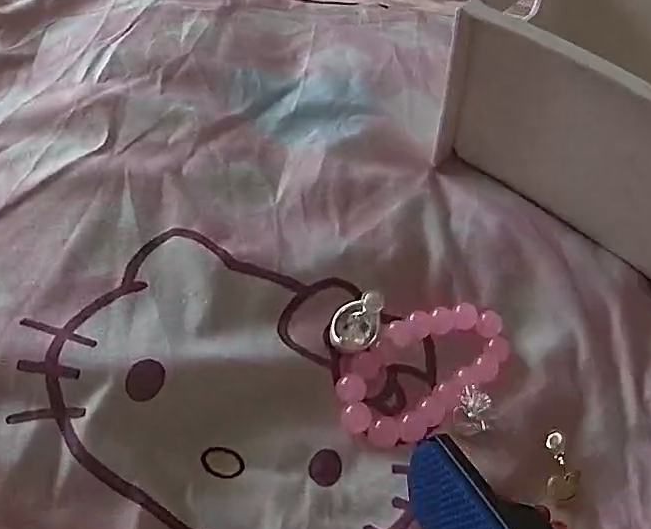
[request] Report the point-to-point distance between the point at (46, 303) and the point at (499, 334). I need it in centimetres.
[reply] 19.5 cm
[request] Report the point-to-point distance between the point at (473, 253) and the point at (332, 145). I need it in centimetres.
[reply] 9.6 cm
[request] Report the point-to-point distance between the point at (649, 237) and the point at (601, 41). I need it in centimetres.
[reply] 17.8 cm
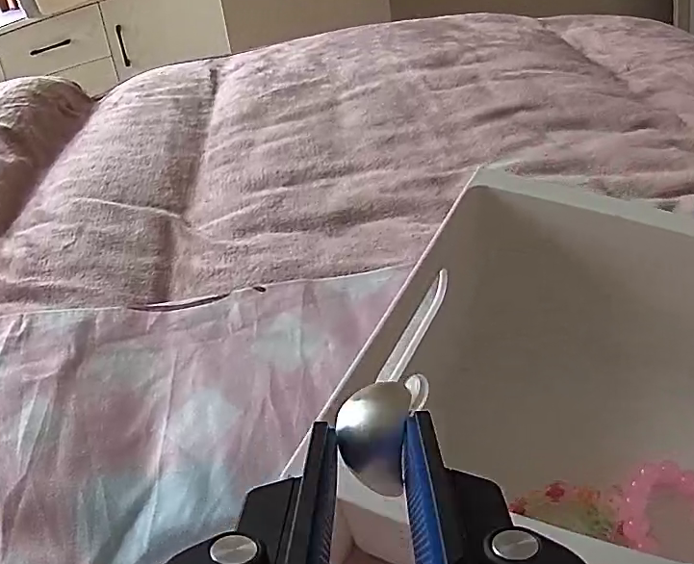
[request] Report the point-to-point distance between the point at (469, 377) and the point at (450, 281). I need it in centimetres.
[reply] 6.4 cm
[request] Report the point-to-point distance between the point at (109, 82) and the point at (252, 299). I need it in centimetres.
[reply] 149.6 cm
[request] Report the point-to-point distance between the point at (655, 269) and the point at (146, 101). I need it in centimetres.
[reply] 61.3 cm
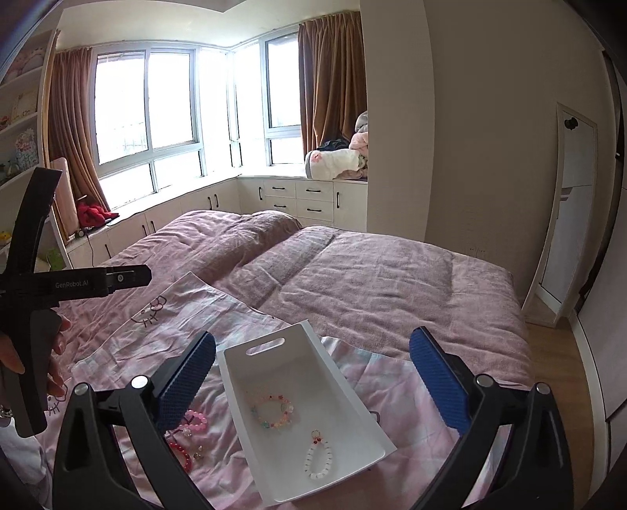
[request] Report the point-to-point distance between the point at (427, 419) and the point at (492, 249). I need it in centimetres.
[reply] 131.7 cm
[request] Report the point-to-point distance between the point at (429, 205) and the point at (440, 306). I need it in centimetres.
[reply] 86.9 cm
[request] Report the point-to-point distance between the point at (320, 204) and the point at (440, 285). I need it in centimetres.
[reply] 145.6 cm
